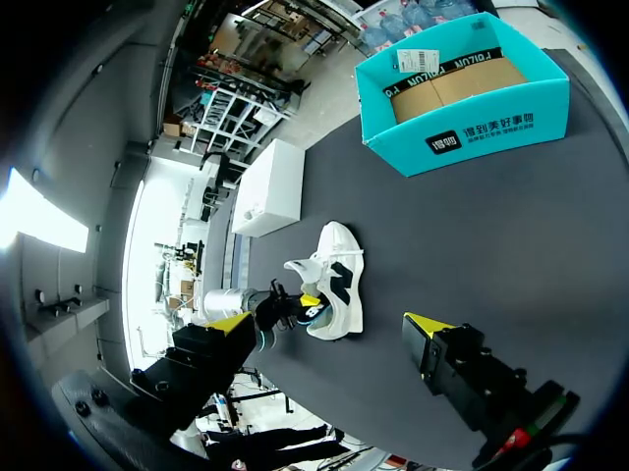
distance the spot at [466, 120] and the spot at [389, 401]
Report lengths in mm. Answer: Around 569 mm
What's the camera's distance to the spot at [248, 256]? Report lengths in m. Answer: Around 1.06 m
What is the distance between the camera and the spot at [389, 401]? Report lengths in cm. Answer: Around 35 cm
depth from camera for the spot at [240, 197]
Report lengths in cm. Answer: Around 93 cm
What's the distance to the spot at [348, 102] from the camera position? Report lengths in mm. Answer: Around 1954 mm
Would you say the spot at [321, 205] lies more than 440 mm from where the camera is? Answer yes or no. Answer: Yes
